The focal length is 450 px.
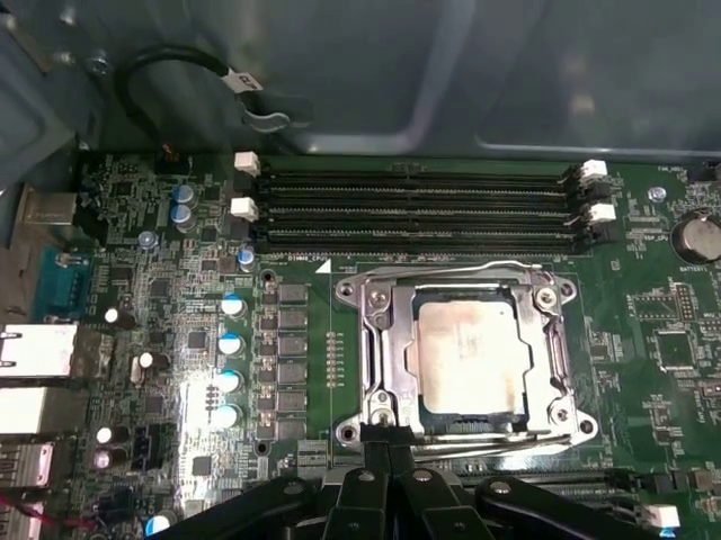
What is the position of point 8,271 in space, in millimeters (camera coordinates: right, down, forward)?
(-120, -1, 150)

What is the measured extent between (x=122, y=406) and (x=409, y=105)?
16.1cm

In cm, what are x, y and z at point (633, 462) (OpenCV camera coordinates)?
(10.9, 7.5, 17.5)

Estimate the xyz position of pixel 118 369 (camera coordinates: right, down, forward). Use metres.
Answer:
(-0.093, 0.036, 0.170)

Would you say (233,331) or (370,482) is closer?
(370,482)

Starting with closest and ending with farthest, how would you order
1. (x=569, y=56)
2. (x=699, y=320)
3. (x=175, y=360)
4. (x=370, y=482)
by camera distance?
1. (x=370, y=482)
2. (x=569, y=56)
3. (x=175, y=360)
4. (x=699, y=320)

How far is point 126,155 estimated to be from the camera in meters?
0.196

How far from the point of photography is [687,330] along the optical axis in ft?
0.631

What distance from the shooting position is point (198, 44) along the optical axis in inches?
5.69

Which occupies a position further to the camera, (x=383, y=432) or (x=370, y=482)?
(x=383, y=432)

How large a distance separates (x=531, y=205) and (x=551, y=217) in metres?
0.010

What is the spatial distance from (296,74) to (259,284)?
82 millimetres

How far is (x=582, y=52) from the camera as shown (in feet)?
0.487

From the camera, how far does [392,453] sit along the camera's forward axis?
0.448ft

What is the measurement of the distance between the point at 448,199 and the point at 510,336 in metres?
0.064

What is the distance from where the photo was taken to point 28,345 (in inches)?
5.60

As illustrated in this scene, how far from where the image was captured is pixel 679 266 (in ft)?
0.658

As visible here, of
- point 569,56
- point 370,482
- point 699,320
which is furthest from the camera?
point 699,320

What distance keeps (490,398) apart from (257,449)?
0.090 m

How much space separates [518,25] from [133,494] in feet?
0.674

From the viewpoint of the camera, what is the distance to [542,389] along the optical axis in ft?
0.569

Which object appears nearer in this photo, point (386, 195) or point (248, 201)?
point (248, 201)

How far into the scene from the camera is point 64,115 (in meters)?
0.138
